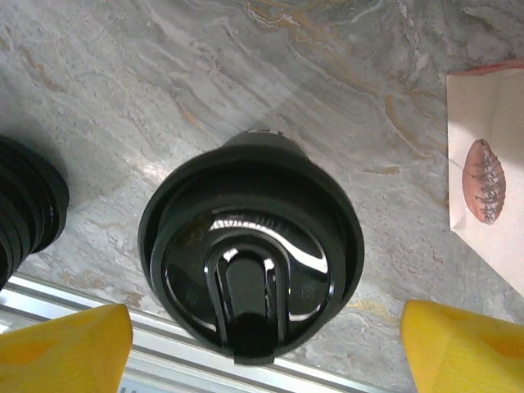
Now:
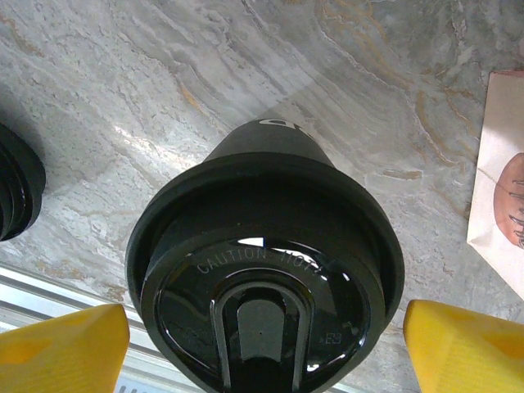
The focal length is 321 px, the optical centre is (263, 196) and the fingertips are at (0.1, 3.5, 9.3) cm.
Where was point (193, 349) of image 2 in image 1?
[195, 310]
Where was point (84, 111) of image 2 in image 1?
[100, 135]
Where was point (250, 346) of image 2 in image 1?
[239, 298]
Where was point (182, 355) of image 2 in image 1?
[188, 317]
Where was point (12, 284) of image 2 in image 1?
[41, 297]
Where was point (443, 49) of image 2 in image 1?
[402, 58]
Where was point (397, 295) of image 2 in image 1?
[360, 258]
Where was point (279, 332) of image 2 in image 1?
[262, 288]
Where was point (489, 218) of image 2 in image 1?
[461, 202]
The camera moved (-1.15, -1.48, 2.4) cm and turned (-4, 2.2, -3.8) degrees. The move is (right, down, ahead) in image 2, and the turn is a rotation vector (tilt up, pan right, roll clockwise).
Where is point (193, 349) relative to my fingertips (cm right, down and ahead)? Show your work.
Match in image 1: (195, 310)
Lens distortion: small
Corrected for the turn = (195, 310) rotated by (4, -2.2, 3.8) degrees = (177, 281)
Shift in y = 281 − 349 = -68 px
Pixels from centre = 281 − 196 = 85 px
Depth = (focal length × move down − pixels from centre × move ahead) ÷ shift = (321 × (-1.48) − 85 × 2.4) ÷ (-68) = (-475.08 − 204) ÷ (-68) = -679.08 ÷ (-68) = 10.0 cm
Right of the camera = (x − centre x) × depth ÷ focal length = (193 − 263) × 10.0 ÷ 321 = -2.2 cm
Down from the camera = (y − centre y) × depth ÷ focal length = (349 − 196) × 10.0 ÷ 321 = 4.8 cm
Offset = (right, down, depth) − fingertips = (-2.2, 4.8, 10.0) − (0.1, 3.5, 9.3) = (-2.3, 1.3, 0.7) cm
Would closing now pinch that exact spot? maybe
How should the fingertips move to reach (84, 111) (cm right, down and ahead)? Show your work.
Match in image 1: (100, 135)
Lens distortion: small
Corrected for the turn = (100, 135) rotated by (4, -2.2, 3.8) degrees = (87, 98)
Shift in y = 98 − 111 = -13 px
Pixels from centre = 98 − 196 = -98 px
Depth = (focal length × move down − pixels from centre × move ahead) ÷ shift = (321 × (-1.48) − (-98) × 2.4) ÷ (-13) = (-475.08 − (-235.2)) ÷ (-13) = -239.88 ÷ (-13) = 18.5 cm
Right of the camera = (x − centre x) × depth ÷ focal length = (84 − 263) × 18.5 ÷ 321 = -10.3 cm
Down from the camera = (y − centre y) × depth ÷ focal length = (111 − 196) × 18.5 ÷ 321 = -4.9 cm
Offset = (right, down, depth) − fingertips = (-10.3, -4.9, 18.5) − (0.1, 3.5, 9.3) = (-10.4, -8.4, 9.2) cm
Would closing now pinch that exact spot? no
